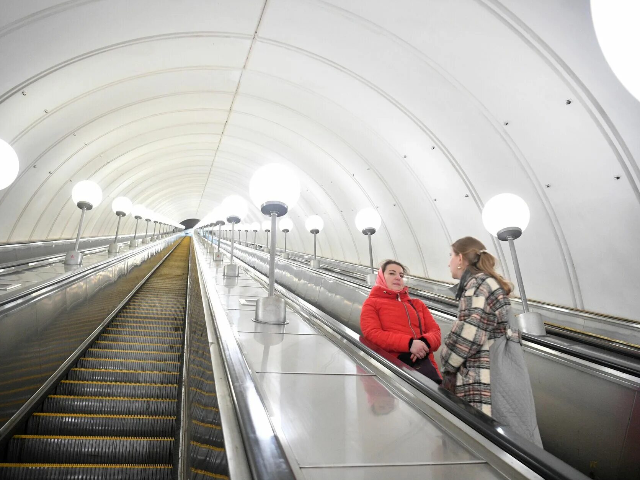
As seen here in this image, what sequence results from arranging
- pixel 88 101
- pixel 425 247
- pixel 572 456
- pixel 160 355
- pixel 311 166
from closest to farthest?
pixel 572 456
pixel 160 355
pixel 88 101
pixel 425 247
pixel 311 166

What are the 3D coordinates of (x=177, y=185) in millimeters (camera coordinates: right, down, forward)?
(-9896, -3790, 26435)

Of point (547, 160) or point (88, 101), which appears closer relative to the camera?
point (547, 160)

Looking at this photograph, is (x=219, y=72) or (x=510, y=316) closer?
(x=510, y=316)

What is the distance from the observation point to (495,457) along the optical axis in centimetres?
161

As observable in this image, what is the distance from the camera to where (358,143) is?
1100cm

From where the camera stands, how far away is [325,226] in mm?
18481

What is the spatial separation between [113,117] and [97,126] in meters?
0.48

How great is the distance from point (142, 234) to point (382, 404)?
117 ft

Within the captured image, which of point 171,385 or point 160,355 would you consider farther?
point 160,355

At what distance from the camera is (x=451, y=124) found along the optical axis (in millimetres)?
7821

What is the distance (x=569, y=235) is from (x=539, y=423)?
14.7 feet

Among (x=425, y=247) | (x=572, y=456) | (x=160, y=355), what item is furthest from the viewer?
(x=425, y=247)

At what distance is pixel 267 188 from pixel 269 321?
1.46m

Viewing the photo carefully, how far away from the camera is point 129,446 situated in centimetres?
358

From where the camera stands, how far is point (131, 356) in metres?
6.28

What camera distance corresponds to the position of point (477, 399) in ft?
8.67

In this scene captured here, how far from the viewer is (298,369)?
263 cm

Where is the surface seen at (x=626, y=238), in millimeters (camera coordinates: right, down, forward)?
(4823, -28, 5961)

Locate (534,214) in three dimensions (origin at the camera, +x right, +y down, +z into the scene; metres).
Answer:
(4.18, -0.49, 7.41)

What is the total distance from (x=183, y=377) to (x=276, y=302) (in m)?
1.74

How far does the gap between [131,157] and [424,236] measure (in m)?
11.7

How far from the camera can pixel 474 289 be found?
2.77 metres
